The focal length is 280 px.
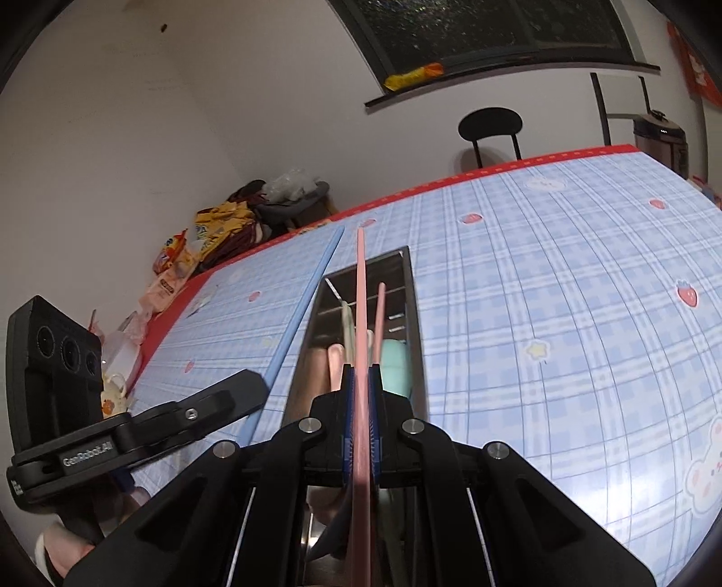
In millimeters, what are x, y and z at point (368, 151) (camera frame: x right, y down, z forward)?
(41, -662, 1108)

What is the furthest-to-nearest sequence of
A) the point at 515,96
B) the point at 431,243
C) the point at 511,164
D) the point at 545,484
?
the point at 515,96 > the point at 511,164 > the point at 431,243 > the point at 545,484

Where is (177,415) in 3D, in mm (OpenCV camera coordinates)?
(-79, 50, 94)

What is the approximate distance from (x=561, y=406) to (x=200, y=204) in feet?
4.41

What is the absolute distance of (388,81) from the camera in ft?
2.88

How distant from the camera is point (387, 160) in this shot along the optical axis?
1.12m

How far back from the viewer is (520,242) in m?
0.25

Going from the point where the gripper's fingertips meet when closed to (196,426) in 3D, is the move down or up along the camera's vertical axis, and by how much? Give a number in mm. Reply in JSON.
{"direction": "down", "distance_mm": 19}

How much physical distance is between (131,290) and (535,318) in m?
1.08

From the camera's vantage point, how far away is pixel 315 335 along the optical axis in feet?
0.75

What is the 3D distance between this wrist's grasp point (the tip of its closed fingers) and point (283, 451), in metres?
0.07

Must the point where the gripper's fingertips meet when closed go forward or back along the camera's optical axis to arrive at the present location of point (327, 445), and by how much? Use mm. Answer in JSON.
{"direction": "back", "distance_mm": 55}

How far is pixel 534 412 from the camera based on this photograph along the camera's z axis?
0.14m

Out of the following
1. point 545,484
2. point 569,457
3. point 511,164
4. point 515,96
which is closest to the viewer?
point 545,484

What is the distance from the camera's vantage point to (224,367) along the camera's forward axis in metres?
0.33

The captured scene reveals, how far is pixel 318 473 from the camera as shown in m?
0.07

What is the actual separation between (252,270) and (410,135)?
2.979 feet

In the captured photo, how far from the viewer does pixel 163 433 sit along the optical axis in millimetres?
81

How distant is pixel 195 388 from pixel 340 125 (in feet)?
3.80

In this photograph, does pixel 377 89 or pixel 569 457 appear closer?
pixel 569 457

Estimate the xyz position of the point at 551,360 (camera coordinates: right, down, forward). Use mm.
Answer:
(130, 40, 152)

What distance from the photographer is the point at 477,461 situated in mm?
67

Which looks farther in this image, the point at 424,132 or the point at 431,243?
the point at 424,132

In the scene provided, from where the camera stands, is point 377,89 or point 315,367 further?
point 377,89

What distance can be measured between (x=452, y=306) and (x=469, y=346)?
47 mm

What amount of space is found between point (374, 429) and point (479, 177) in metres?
0.45

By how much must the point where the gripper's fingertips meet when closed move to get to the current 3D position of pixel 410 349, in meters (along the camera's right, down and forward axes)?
(0.031, -0.006, 0.041)
